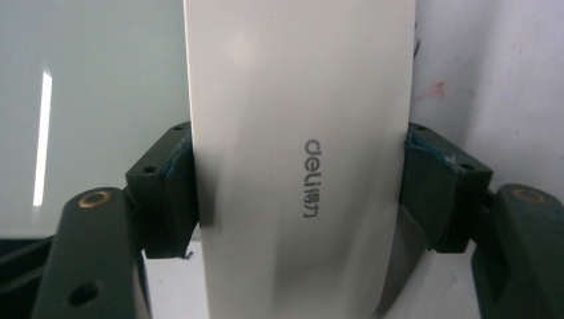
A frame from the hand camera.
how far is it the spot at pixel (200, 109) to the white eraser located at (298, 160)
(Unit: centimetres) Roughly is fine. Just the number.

3

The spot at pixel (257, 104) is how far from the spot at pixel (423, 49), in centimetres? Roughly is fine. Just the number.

7

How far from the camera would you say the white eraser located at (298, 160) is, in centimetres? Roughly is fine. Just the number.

9

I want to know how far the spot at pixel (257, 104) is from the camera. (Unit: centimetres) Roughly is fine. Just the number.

8

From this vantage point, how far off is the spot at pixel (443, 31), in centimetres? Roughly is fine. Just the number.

10

